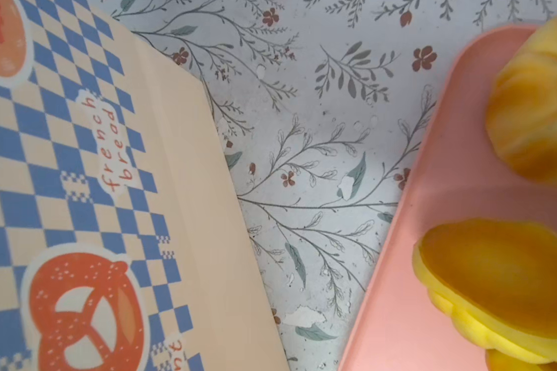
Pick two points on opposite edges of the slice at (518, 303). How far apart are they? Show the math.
Physical span ≈ 6.6 cm
Edges: (515, 356), (525, 222)
Span in pixels = √((525 - 515)² + (356 - 222)²) = 134 px
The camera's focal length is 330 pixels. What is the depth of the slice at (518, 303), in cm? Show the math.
Depth = focal length · physical span / span in pixels = 330 · 6.6 / 134 = 16.3 cm
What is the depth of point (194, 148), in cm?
24.2
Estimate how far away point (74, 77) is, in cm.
15.8
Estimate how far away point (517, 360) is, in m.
0.17
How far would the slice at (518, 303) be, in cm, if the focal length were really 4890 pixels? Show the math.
Depth = focal length · physical span / span in pixels = 4890 · 6.6 / 134 = 240.9 cm
